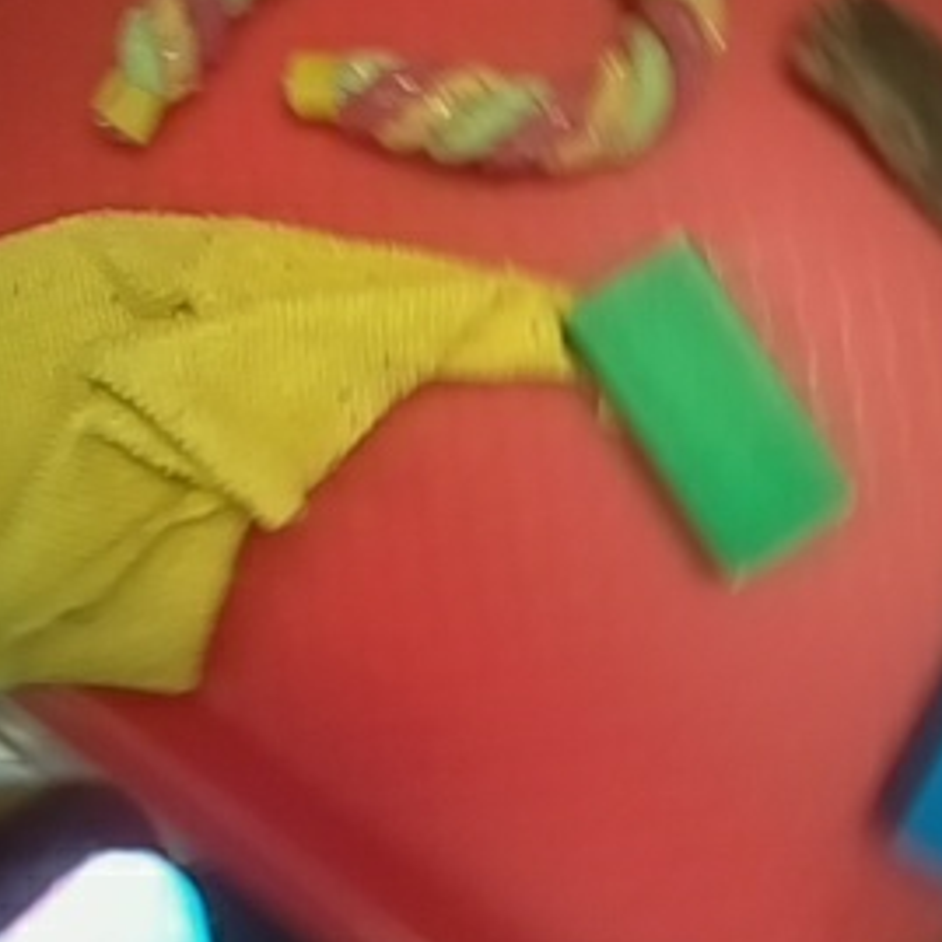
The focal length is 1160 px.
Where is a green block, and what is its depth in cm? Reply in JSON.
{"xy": [719, 425], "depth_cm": 21.0}
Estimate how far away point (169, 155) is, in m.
0.222
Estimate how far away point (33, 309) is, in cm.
21.5
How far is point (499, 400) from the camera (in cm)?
22.2
